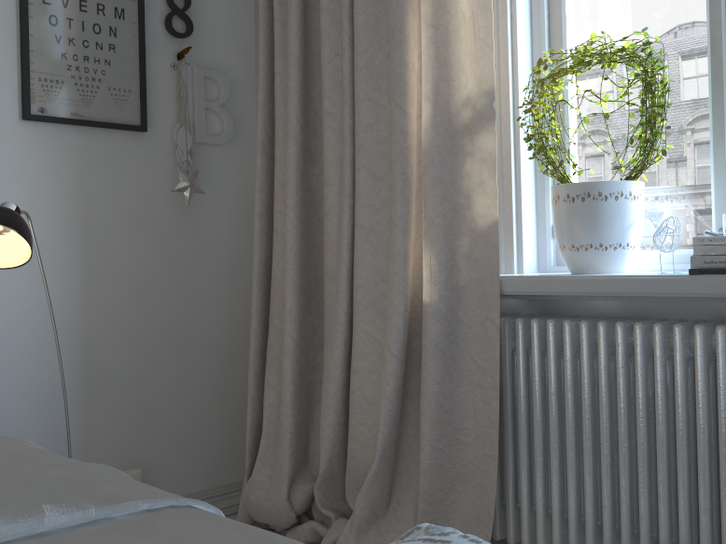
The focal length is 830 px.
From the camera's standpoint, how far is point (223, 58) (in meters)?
2.70

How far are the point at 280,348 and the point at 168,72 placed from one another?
3.06ft

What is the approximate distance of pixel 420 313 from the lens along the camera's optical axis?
6.80 feet

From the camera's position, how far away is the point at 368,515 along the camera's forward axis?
2067 millimetres

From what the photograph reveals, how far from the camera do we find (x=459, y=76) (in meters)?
1.97

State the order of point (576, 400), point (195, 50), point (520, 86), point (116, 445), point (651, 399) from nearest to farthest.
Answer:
point (651, 399), point (576, 400), point (520, 86), point (116, 445), point (195, 50)

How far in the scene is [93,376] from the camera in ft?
7.81

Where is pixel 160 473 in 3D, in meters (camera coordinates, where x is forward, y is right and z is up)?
(2.53, -0.61, -0.61)

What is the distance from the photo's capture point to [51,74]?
2291 millimetres

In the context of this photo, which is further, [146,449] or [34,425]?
[146,449]

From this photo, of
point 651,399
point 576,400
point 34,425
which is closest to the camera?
point 651,399

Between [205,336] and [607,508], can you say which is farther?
[205,336]

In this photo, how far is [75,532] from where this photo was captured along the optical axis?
0.82 meters

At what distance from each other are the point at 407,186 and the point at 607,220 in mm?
477

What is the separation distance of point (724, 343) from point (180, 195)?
5.41ft

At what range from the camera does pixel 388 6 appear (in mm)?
2029

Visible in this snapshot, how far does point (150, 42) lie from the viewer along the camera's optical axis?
251 centimetres

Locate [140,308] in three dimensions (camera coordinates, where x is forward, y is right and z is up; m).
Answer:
(2.48, -0.66, -0.11)

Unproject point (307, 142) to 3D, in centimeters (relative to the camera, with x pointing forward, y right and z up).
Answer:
(232, -16, 36)

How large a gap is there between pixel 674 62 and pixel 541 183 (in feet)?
1.42

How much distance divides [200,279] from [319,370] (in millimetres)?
559

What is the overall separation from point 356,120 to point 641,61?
0.72 m
